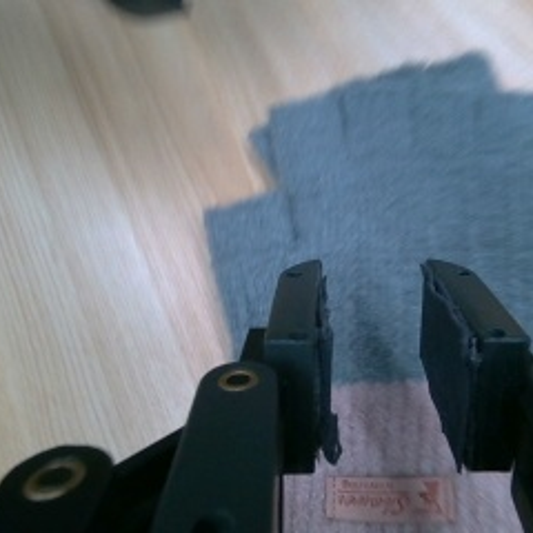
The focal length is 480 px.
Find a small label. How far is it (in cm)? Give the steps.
Pixel: (385, 500)
Edge pixels: (325, 499), (454, 499)
Apparent size = 454 − 325 = 129 px
Physical size ≈ 4.0 cm
Distance from the camera = focal length × physical size ÷ apparent size = 480 × 4.0 ÷ 129 = 14.9 cm
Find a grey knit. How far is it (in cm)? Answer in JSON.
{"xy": [418, 189], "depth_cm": 16.2}
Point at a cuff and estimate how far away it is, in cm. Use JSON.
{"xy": [396, 440], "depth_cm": 15.4}
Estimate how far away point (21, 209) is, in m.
0.180
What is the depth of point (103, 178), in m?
0.180
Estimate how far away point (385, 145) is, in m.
0.165
